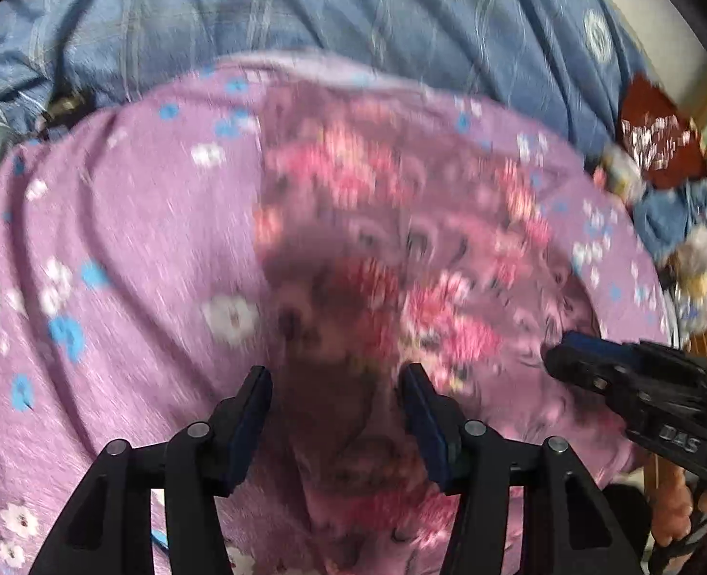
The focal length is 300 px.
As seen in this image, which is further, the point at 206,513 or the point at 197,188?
the point at 197,188

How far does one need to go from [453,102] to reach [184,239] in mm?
290

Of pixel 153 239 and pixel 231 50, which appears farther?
pixel 231 50

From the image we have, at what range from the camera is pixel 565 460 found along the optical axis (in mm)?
56

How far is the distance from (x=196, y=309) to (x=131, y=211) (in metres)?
0.077

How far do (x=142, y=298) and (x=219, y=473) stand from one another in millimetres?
87

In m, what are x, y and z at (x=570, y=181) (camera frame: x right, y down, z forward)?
(0.296, -0.145, 0.303)

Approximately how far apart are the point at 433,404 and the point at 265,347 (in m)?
0.069

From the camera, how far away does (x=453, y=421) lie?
0.262ft

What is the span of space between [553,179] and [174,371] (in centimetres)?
39.2

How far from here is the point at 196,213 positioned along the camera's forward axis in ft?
0.442

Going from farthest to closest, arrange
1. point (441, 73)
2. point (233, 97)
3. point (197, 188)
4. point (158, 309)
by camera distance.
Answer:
point (441, 73), point (233, 97), point (197, 188), point (158, 309)

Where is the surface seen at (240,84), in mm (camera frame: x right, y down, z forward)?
(-97, -181, 203)

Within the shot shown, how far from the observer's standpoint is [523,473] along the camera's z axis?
61 mm

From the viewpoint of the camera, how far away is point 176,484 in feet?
0.157

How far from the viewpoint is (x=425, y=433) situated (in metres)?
0.083

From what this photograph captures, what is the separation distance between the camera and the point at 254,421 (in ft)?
0.279

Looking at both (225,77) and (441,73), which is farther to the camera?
(441,73)

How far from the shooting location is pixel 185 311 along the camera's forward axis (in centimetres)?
11.1

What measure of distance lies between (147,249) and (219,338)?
0.060m

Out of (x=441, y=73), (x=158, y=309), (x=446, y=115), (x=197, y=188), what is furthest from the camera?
(x=441, y=73)

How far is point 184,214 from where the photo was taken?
0.132m

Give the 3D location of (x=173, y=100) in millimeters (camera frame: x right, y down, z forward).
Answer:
(-150, -161, 179)
